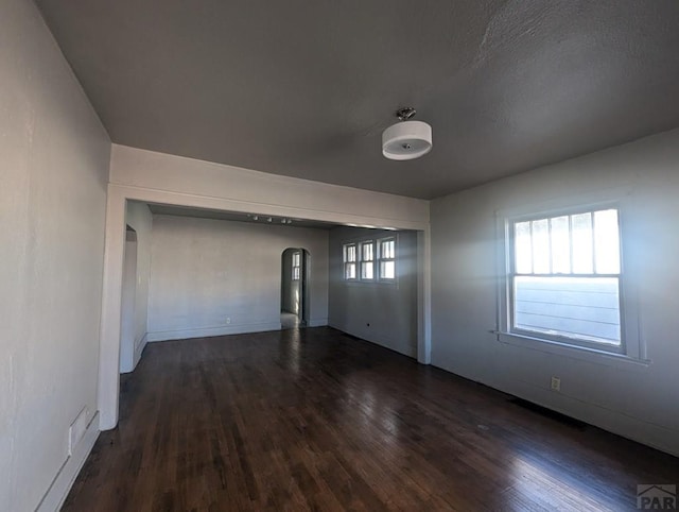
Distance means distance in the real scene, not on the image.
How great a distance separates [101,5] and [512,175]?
384cm

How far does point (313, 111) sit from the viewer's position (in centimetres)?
221

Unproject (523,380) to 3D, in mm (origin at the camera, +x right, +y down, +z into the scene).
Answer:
(2085, 1412, 3457)

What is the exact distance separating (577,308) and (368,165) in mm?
2580

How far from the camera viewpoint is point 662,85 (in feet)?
6.13

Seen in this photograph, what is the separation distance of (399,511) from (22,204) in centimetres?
252

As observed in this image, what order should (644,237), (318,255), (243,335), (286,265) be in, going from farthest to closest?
(286,265) → (318,255) → (243,335) → (644,237)

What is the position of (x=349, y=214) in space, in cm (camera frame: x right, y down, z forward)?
(14, -56, 410)

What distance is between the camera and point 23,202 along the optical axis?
134 centimetres

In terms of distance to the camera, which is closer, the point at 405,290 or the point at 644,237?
the point at 644,237

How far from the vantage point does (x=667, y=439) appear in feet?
7.93

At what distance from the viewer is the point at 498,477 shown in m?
2.14

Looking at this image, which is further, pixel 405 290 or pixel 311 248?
pixel 311 248

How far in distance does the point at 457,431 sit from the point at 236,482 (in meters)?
1.90

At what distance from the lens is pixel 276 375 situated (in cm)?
416

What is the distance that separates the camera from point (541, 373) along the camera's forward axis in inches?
130

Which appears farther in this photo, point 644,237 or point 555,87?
point 644,237

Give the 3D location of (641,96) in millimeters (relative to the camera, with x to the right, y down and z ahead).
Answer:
(1965, -1039, 1986)

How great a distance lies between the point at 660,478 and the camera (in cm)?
212

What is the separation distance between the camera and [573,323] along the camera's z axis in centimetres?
311

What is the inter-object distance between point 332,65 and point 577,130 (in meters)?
2.10

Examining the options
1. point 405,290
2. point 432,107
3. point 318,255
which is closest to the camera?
point 432,107

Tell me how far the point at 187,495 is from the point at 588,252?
3.89 metres
